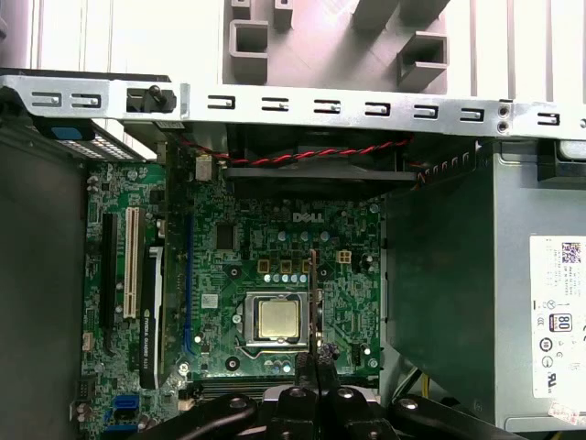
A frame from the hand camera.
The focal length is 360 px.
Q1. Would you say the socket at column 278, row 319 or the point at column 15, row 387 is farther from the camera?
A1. the socket at column 278, row 319

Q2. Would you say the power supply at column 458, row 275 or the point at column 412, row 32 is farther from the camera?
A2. the point at column 412, row 32

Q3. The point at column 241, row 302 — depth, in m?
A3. ~0.302 m

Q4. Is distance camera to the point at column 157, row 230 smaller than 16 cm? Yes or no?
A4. no

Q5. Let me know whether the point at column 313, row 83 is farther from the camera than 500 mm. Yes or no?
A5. no

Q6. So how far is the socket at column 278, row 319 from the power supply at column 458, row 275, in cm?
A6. ~14.9 cm

